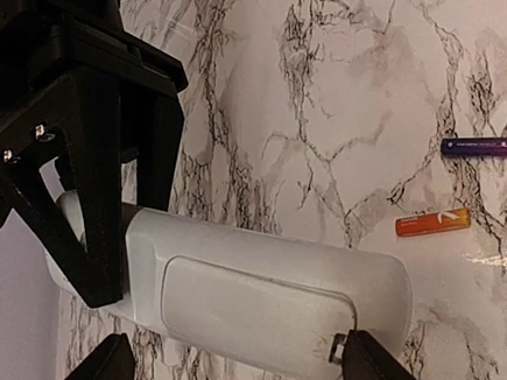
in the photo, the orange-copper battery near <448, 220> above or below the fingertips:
Above.
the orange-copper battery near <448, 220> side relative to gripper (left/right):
Right.
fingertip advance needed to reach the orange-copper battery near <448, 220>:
3.6 in.
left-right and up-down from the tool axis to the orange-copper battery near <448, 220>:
Right by 4.4 in, then down by 0.9 in.
